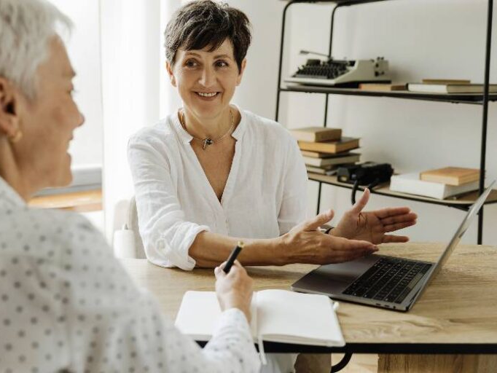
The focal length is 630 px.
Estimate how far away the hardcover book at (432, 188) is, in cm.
253.9
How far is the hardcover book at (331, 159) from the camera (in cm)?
292.2
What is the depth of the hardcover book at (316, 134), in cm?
294.5
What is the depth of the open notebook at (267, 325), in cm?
120.3
